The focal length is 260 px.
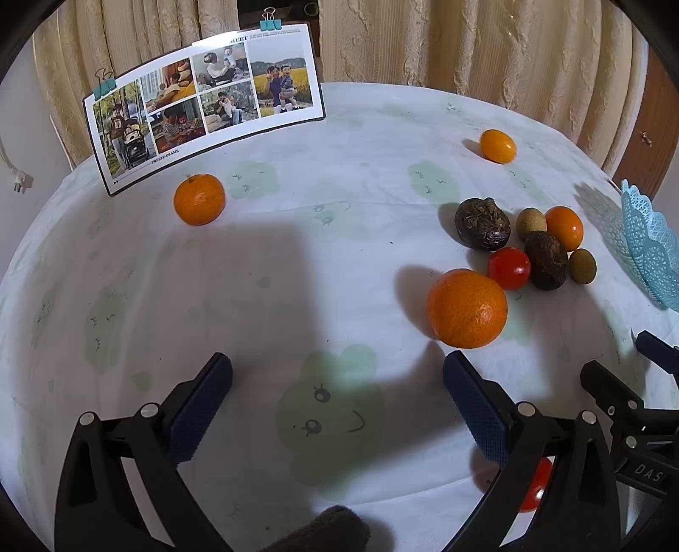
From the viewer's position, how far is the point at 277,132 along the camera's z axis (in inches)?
10.33

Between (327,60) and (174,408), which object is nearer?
(174,408)

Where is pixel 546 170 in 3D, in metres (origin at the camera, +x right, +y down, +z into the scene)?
(0.273, -0.142, 0.235)

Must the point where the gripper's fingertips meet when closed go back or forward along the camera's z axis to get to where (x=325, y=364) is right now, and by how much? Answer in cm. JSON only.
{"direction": "back", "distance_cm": 1.8}

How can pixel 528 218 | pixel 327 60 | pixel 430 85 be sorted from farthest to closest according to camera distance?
pixel 430 85 → pixel 327 60 → pixel 528 218

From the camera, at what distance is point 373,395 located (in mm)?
104

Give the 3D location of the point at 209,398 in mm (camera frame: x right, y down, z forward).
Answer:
(-48, 45, 83)

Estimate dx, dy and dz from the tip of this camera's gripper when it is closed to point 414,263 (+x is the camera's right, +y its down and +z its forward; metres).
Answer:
(0.045, -0.044, 0.015)

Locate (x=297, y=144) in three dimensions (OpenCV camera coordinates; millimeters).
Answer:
(-40, -138, 239)

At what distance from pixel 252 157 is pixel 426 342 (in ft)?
0.74

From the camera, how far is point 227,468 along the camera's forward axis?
0.272 feet

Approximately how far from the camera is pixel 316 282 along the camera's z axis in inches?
5.48

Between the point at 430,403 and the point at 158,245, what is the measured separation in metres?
0.20

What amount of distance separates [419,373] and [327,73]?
62.1 centimetres

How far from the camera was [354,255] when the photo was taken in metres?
0.15

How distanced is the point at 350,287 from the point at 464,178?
0.16 metres

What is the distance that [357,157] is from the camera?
8.62 inches

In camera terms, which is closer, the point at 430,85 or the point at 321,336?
the point at 321,336

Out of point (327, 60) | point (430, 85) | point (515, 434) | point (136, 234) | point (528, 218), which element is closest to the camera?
point (515, 434)

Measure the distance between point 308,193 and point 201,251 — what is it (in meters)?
0.09

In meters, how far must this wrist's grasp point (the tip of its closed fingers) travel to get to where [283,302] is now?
0.04

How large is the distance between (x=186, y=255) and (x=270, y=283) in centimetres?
6.7

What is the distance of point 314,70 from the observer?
24.4 centimetres

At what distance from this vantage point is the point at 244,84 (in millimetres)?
224

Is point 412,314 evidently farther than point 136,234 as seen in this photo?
No

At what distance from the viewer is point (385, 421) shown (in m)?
0.10

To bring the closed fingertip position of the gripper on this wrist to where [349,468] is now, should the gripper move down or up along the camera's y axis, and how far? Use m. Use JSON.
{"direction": "down", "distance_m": 0.041}
